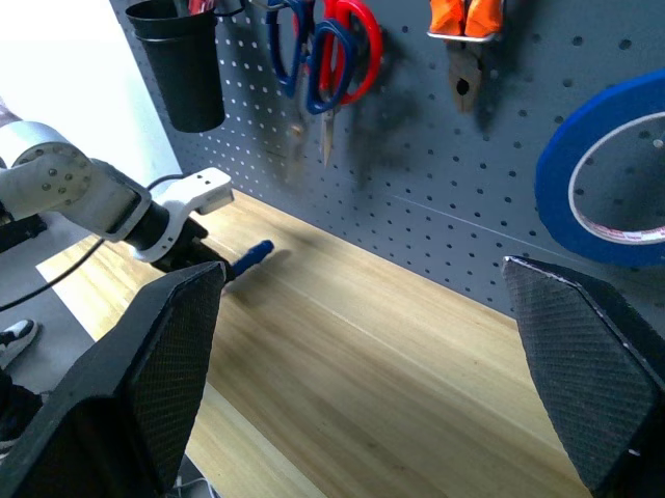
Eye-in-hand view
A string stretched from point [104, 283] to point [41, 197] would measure 266 mm.
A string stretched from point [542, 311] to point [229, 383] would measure 363 mm.
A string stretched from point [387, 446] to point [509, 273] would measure 276 mm.
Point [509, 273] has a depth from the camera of 101 mm.
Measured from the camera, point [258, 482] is 324 mm away.
